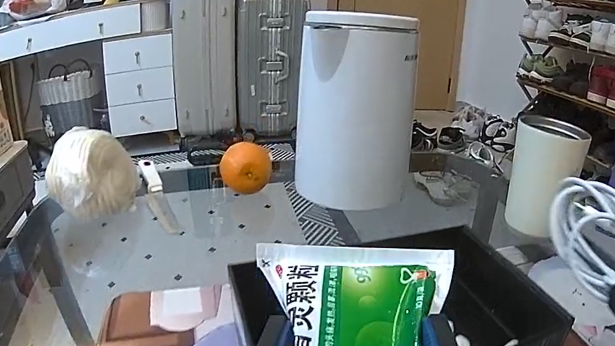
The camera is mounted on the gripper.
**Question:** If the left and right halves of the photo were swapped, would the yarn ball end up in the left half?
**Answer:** no

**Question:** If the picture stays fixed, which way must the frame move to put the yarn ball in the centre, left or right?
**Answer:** left

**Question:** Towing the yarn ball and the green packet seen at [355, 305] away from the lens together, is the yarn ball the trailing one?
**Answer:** no

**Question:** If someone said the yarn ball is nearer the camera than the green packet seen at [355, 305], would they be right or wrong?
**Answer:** wrong

